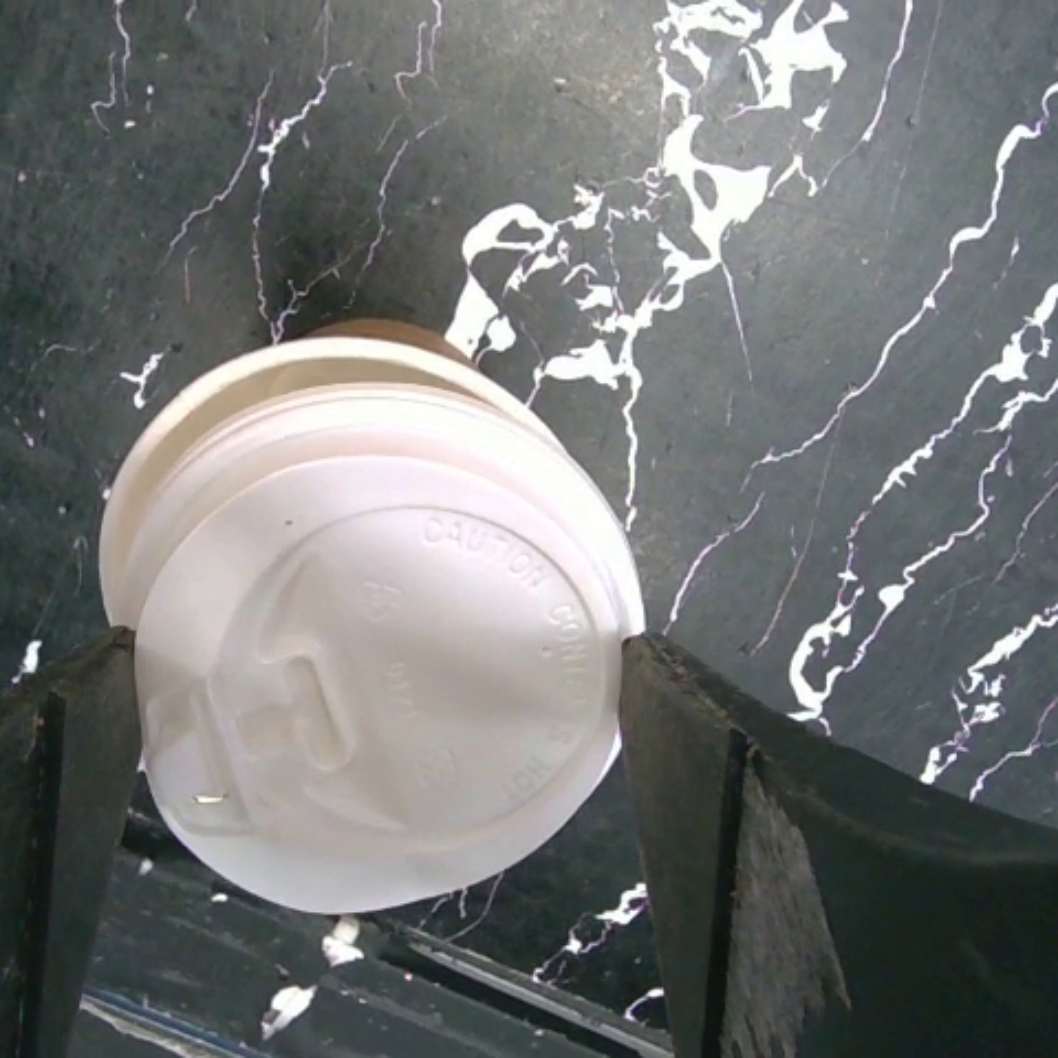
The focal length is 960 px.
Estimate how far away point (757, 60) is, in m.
0.217
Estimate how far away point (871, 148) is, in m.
0.225
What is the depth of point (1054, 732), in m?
0.289
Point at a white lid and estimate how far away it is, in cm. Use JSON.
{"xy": [373, 578], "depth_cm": 13.9}
